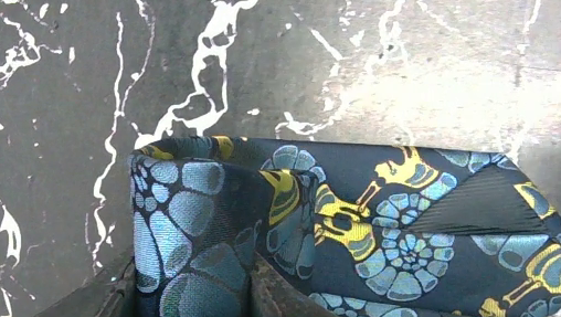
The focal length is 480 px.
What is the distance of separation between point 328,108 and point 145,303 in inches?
5.07

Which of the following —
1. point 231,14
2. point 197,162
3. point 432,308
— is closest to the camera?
point 197,162

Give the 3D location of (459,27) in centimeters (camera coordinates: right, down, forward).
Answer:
(6.9, -5.1, 20.8)

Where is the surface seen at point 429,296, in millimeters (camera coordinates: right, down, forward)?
(57, 54, 194)

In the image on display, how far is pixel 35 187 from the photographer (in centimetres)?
23.2

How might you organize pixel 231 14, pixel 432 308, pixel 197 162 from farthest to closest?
pixel 231 14 → pixel 432 308 → pixel 197 162

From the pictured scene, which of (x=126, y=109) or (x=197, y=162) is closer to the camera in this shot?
(x=197, y=162)

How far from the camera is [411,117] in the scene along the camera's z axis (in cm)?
21.0

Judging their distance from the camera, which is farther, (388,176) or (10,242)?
(10,242)

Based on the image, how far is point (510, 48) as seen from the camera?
0.675ft

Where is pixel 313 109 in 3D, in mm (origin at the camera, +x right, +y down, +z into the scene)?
(13, -21, 215)

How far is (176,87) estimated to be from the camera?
223 mm

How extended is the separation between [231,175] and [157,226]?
0.02m

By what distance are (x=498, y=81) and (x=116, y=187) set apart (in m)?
0.17

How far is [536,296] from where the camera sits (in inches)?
7.45

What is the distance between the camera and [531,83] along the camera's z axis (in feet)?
0.67

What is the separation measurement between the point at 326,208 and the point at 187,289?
103 mm

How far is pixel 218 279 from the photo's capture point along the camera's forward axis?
11.0 centimetres

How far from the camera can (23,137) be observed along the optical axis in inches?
9.19

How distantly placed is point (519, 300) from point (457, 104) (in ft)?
0.26

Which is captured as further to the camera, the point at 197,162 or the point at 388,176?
the point at 388,176

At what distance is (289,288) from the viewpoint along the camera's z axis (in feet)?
0.35

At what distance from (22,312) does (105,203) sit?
0.08m
